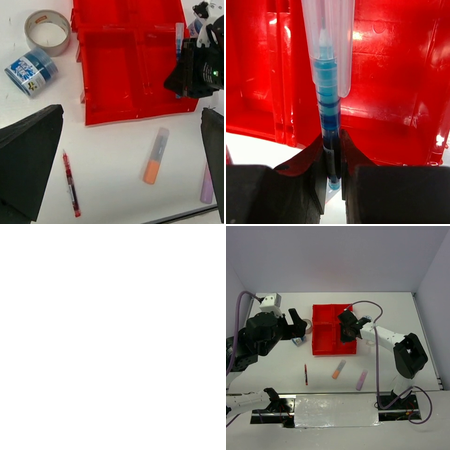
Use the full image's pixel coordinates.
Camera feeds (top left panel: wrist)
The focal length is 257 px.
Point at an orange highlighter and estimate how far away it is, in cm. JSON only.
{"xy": [155, 155], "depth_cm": 53.0}
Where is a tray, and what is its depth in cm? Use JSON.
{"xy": [109, 64], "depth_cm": 56.1}
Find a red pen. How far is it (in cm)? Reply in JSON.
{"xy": [70, 183], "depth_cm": 46.8}
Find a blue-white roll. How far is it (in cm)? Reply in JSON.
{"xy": [32, 72], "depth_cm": 44.6}
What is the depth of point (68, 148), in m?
0.49
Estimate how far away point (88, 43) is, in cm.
53.2
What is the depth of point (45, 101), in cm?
49.8
